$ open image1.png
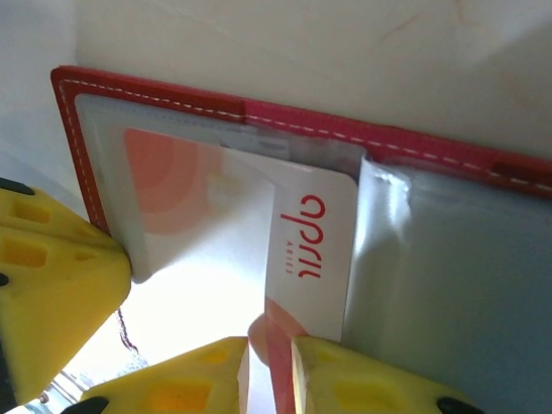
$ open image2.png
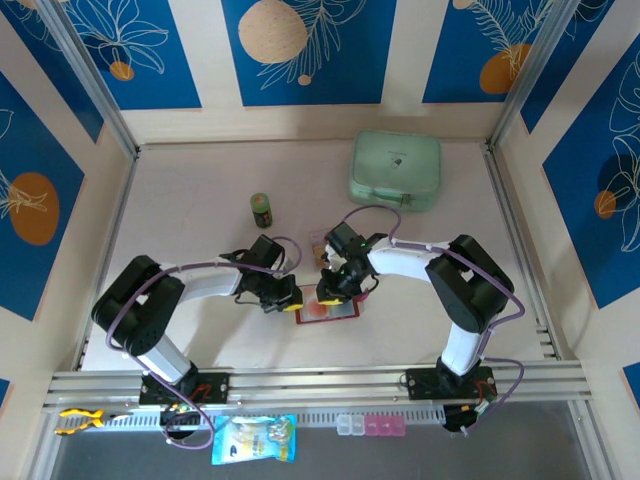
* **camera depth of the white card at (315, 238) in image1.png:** 8 centimetres
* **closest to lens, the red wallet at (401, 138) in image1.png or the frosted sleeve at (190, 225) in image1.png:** the red wallet
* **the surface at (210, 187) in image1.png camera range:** 9 centimetres
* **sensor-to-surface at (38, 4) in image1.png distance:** 10 centimetres
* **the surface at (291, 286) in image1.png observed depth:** 9 centimetres
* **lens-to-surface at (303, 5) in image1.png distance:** 6 centimetres
